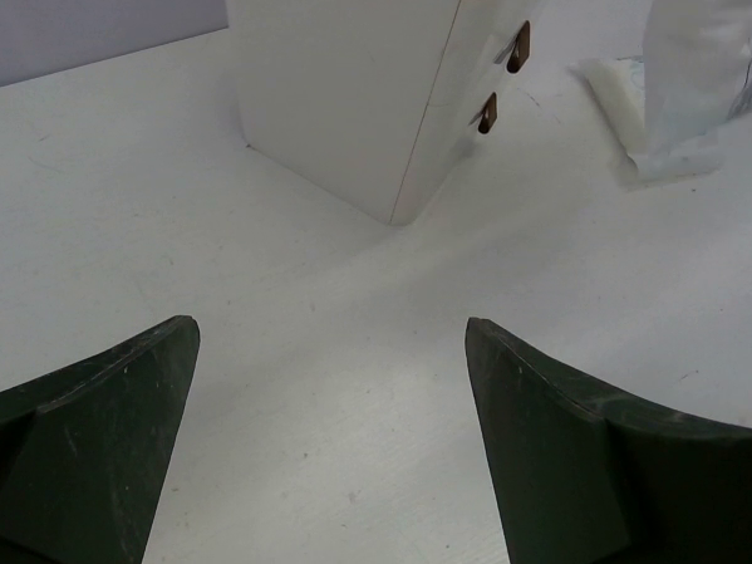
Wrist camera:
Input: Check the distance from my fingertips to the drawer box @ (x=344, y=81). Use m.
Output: 0.243 m.
